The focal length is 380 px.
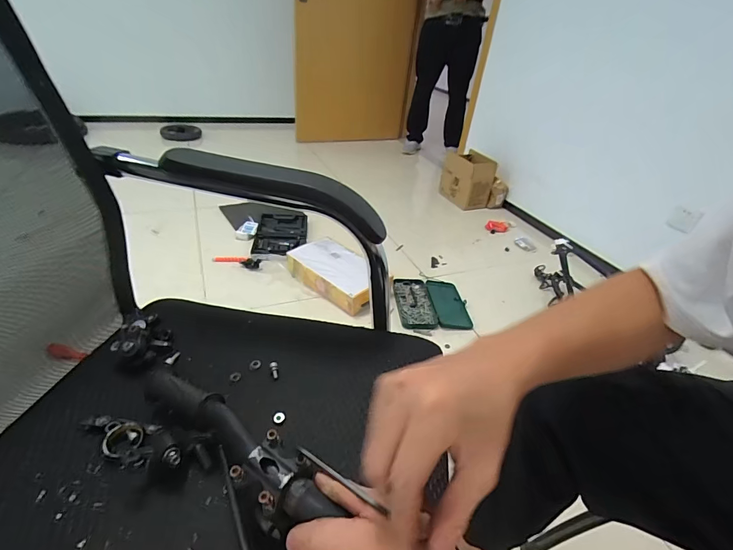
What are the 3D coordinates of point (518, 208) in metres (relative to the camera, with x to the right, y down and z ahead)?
(0.828, -0.362, 2.046)

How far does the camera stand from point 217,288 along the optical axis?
1.27 metres

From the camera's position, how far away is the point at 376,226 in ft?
1.50

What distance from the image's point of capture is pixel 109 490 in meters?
0.33

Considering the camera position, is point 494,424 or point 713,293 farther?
point 713,293

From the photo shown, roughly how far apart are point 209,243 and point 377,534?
1.47 m

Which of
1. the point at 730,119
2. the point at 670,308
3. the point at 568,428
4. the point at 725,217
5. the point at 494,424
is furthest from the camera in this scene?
the point at 725,217

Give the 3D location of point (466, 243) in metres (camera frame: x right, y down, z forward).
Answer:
(0.463, -0.147, 1.750)

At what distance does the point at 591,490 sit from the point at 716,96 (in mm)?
1262

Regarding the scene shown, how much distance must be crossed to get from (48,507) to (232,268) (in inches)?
43.39

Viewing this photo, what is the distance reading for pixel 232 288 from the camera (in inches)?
50.98

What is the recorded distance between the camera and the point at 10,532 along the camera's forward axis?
30.0cm

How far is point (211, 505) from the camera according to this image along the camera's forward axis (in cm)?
33.0

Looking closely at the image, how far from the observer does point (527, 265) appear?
5.312ft

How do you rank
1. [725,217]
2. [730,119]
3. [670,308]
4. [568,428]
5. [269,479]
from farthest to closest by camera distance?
[725,217], [730,119], [568,428], [670,308], [269,479]

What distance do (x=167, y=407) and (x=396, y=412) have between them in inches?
11.88

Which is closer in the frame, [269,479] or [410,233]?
[269,479]

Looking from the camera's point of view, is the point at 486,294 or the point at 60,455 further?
the point at 486,294

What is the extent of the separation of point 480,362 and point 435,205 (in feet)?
6.22

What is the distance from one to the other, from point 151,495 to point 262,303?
0.95 m

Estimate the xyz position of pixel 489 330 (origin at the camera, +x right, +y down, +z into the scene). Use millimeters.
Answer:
(413, 185, 1264)

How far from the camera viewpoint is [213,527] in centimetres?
31.5

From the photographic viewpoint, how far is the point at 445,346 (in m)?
1.16
